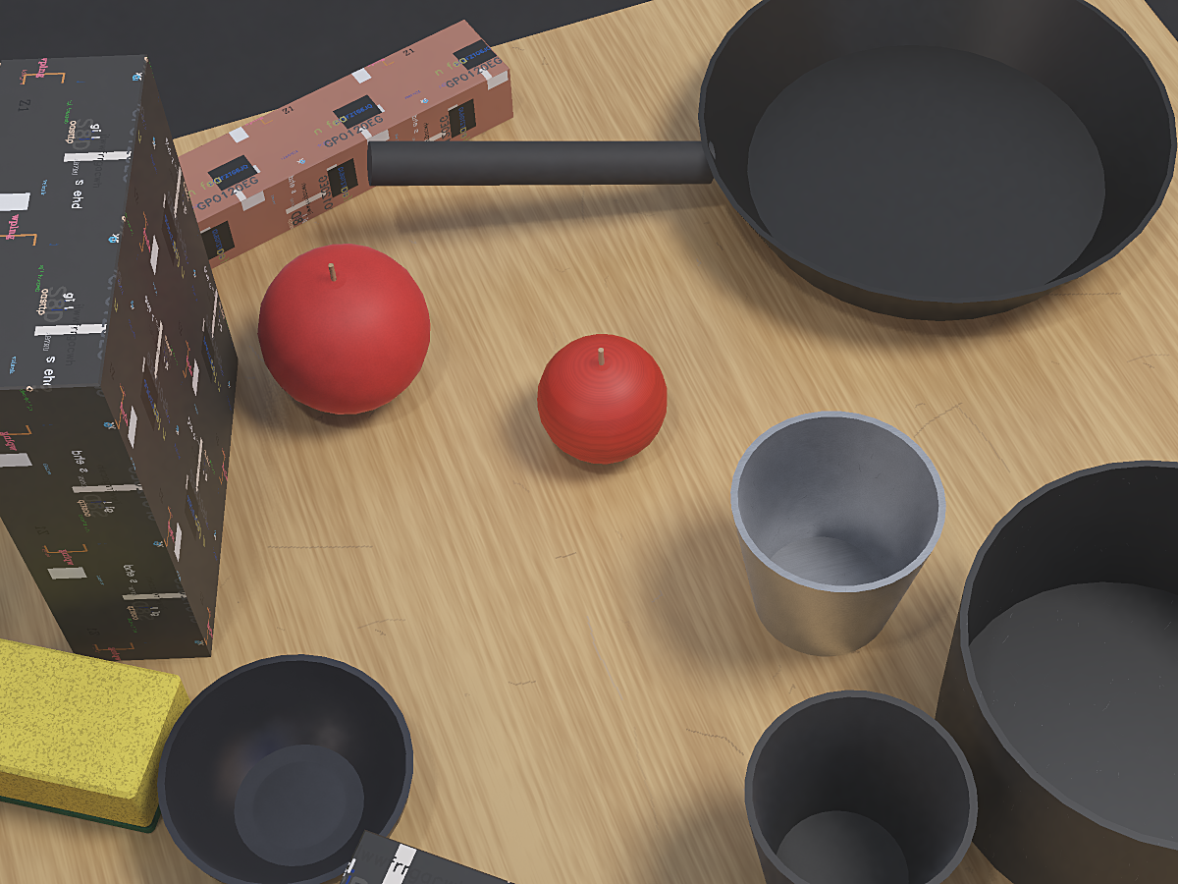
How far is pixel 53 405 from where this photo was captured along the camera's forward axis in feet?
2.200

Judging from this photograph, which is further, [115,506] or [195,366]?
[195,366]

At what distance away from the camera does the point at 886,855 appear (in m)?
0.771

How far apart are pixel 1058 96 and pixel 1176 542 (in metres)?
0.305

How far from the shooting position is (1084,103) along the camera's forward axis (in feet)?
3.267

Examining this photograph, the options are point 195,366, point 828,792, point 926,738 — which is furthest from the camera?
point 195,366

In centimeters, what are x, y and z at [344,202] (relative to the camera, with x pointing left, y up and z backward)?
(12.9, 12.5, -98.2)

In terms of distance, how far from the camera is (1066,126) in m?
0.996

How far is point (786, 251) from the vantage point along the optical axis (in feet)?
2.949

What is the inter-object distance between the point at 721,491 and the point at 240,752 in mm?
250

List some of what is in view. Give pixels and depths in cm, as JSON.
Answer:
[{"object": "bowl", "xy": [285, 771], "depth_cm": 79.8}]

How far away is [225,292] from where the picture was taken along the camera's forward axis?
0.950m

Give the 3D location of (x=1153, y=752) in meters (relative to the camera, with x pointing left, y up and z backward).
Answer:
(-0.240, -0.132, -0.794)

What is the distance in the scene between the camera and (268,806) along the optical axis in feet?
2.589

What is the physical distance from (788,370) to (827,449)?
10.7cm

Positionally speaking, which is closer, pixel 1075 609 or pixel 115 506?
pixel 115 506

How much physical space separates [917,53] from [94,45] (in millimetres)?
1136

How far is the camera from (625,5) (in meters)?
1.929
